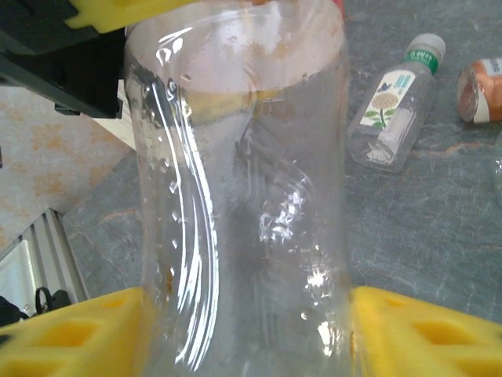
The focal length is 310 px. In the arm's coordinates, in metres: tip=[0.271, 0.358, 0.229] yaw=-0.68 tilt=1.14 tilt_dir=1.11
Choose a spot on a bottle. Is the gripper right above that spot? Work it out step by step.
Bottle: at (384, 129)
Going straight down, the gripper lands at: (364, 368)
Gap right in the picture ≈ 0.068 m
Gap up in the picture ≈ 0.188 m
Picture right, in the arm's axes = (cos(yaw), sin(yaw)) = (cos(-0.68), sin(-0.68)) = (0.778, -0.629)
Picture up, in the arm's axes = (-sin(yaw), cos(yaw)) = (0.629, 0.778)
Move = gap right * picture right + gap up * picture up = 0.068 * (0.778, -0.629) + 0.188 * (0.629, 0.778) = (0.171, 0.103) m
New position = tip + move = (0.271, 0.358) + (0.171, 0.103) = (0.442, 0.461) m
Length of the move = sqrt(0.171^2 + 0.103^2) = 0.200 m
Lined up (within 0.02 m)? 0.200 >= 0.02, so no
